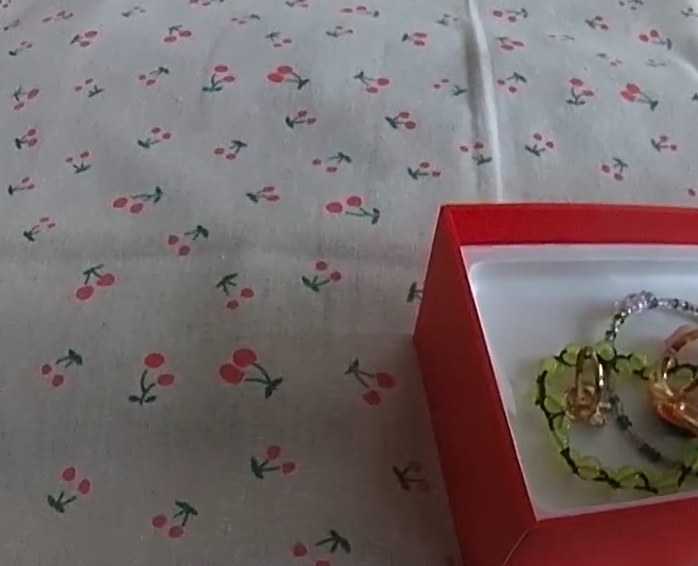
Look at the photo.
1. What's the distance to point (95,558) from the camera position?
1: 109 millimetres
2: 175 millimetres
2
2. Point (403,18) and point (418,480): which of them is farther from the lens?
1: point (418,480)
2: point (403,18)
2
3. What depth does the camera see point (597,359) at?
1: 50 millimetres
2: 181 millimetres
3: 95 millimetres
2
4. What's the depth to point (593,266)?
1: 119 millimetres
2: 202 millimetres
2
